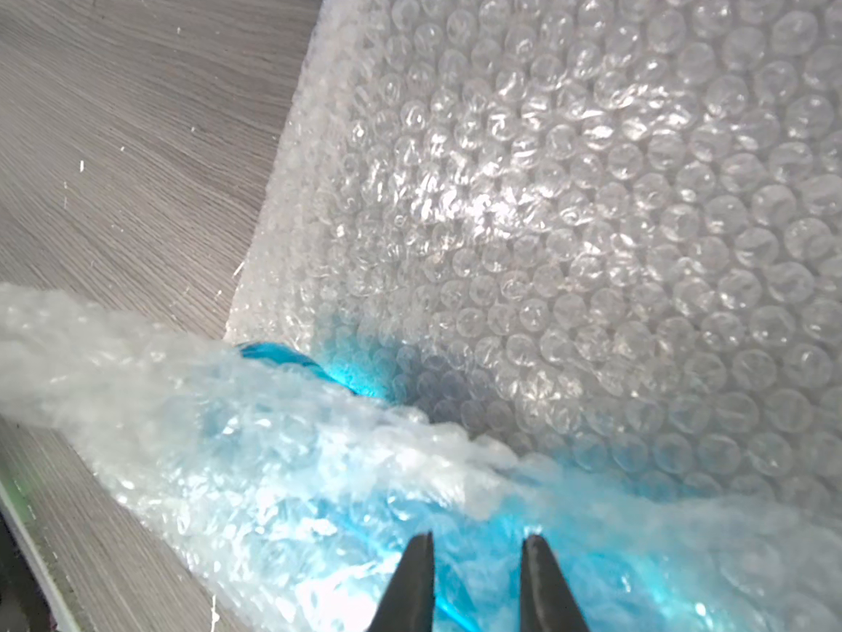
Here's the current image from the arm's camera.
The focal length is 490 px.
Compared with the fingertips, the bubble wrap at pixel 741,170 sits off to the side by 2.2 inches to the right.
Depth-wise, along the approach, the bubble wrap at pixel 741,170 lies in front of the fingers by 1.9 inches.
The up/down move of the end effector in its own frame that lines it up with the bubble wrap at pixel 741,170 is 2.3 inches up.
